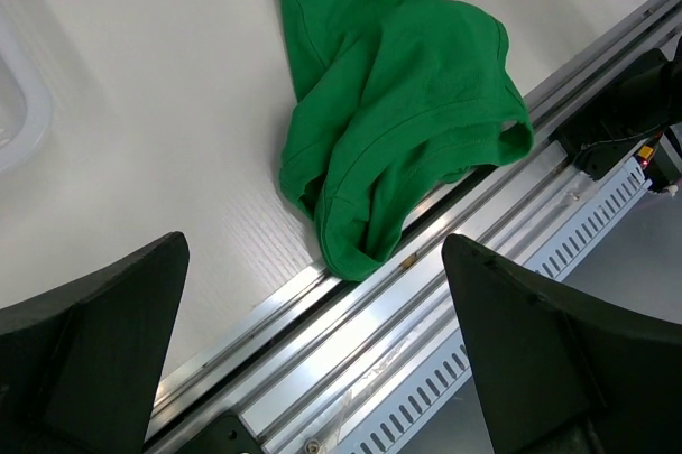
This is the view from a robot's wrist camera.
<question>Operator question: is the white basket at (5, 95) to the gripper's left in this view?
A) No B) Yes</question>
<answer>B</answer>
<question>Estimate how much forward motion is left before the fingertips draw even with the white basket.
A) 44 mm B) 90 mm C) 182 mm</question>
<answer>C</answer>
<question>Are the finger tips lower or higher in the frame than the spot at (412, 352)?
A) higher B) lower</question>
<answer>A</answer>
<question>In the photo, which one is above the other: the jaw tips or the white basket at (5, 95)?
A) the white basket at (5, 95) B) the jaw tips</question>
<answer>A</answer>
